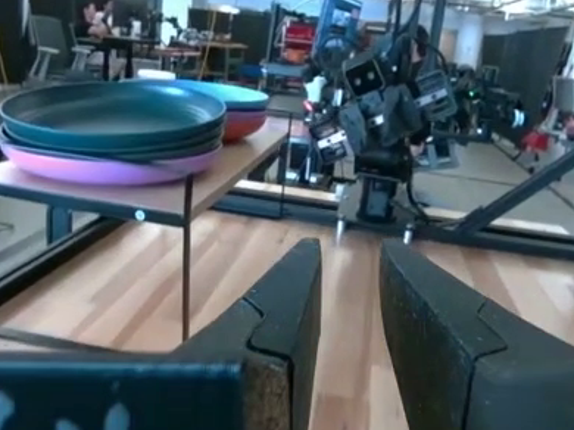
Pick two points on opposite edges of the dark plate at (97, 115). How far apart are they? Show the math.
Physical size ≈ 19.4 cm
Edge pixels: (2, 119), (224, 112)
Size in the image = √((224 − 2)² + (119 − 112)²) = 222 px
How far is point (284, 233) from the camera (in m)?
0.731
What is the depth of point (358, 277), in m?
0.610
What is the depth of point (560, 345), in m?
0.061
